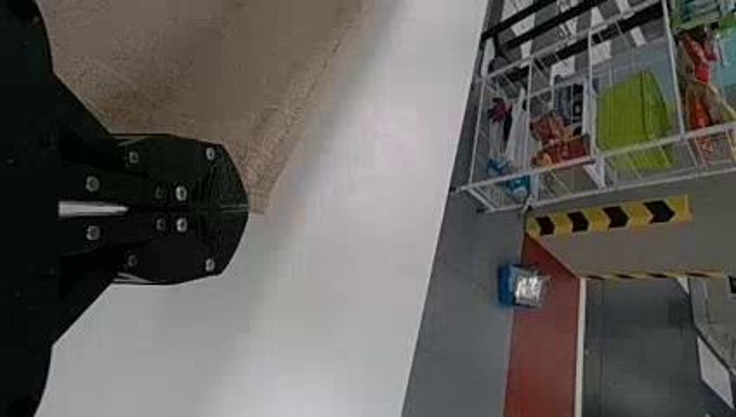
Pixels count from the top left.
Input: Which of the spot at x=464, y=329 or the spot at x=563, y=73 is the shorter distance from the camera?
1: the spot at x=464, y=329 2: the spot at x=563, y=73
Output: 1
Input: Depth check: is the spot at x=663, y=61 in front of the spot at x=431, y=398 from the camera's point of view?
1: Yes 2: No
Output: 2
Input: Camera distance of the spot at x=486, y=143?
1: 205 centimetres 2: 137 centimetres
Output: 1
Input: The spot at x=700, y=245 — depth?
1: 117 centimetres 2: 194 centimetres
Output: 2
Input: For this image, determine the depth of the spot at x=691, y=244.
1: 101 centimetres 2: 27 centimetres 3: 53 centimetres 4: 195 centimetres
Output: 4
